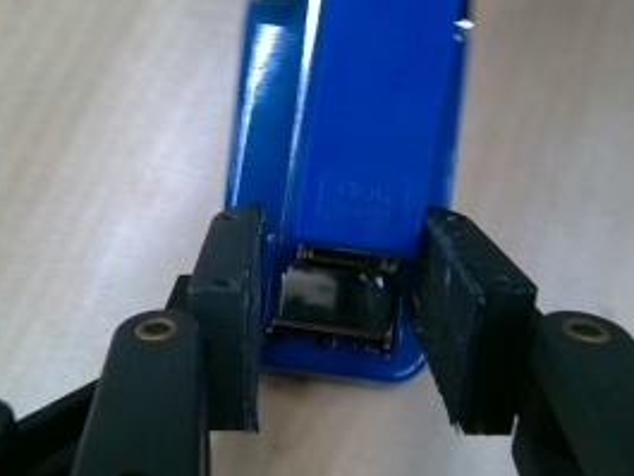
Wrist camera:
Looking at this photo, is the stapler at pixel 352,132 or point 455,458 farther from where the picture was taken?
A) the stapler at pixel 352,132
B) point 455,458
B) point 455,458
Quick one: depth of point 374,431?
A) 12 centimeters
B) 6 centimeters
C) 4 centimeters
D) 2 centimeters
A) 12 centimeters
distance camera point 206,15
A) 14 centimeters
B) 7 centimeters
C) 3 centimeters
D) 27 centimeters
A) 14 centimeters
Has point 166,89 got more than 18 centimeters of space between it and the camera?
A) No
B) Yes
A) No
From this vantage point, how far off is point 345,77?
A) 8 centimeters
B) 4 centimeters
A) 8 centimeters
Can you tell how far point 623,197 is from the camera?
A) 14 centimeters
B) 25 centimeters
A) 14 centimeters
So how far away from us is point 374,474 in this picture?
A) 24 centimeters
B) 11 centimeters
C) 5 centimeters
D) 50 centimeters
B) 11 centimeters
